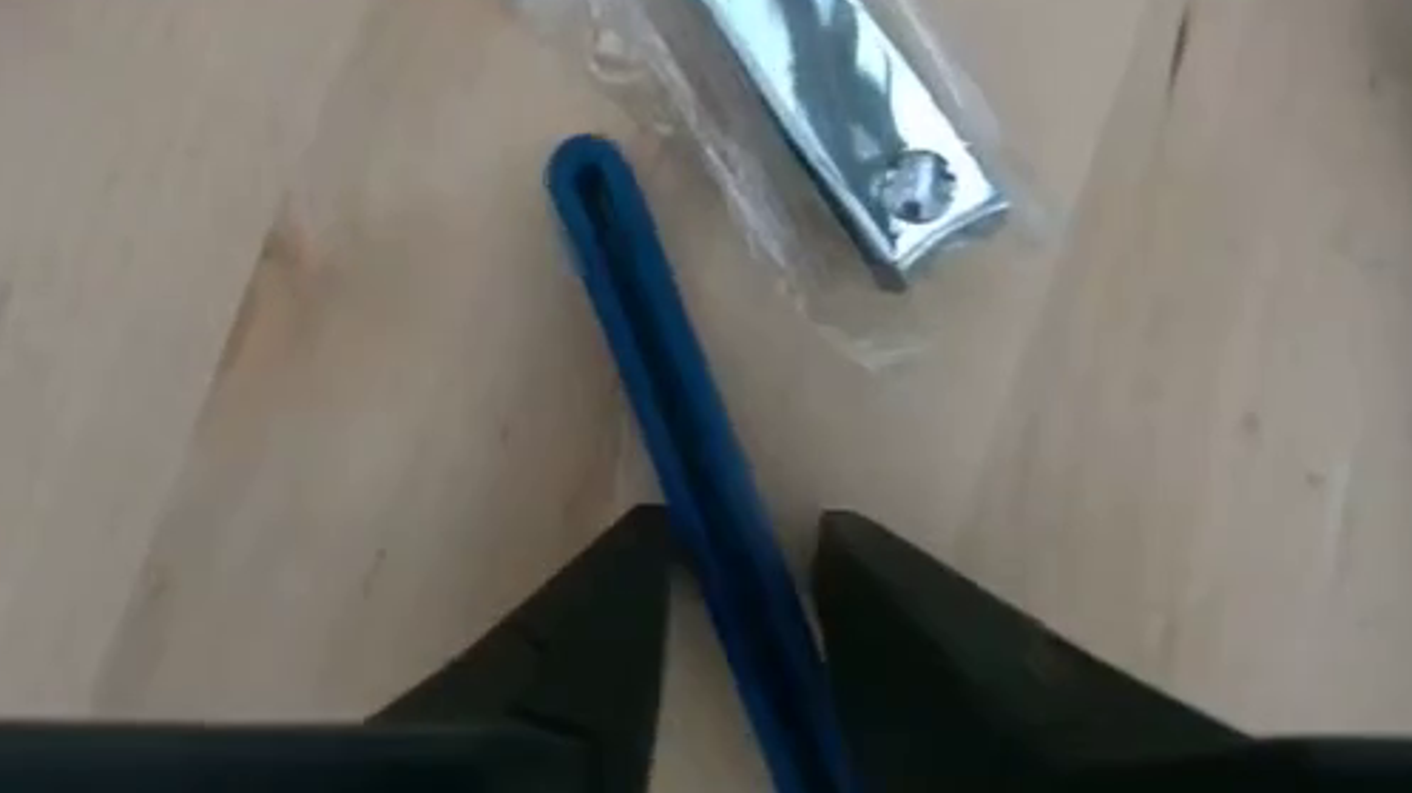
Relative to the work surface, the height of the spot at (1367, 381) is 0 millimetres.
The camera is 107 millimetres above the work surface.
